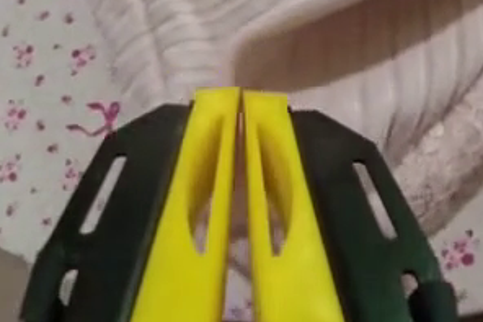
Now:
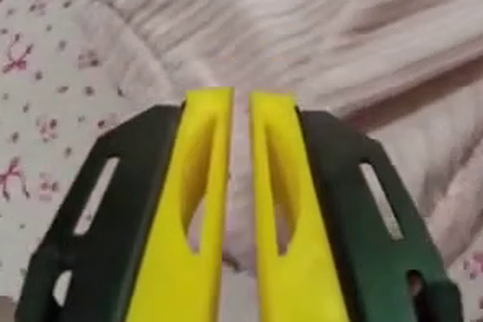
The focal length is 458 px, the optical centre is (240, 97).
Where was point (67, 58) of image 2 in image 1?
out of view
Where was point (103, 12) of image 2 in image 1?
out of view
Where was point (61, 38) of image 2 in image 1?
out of view
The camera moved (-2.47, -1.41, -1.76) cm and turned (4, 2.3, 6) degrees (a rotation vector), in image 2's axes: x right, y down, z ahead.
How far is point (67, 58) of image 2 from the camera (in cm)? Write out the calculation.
In image 1: out of view, so can't triangulate
Depth by eye ≈ 30.5 cm
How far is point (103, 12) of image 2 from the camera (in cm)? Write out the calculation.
In image 1: out of view, so can't triangulate
Depth by eye ≈ 28.1 cm
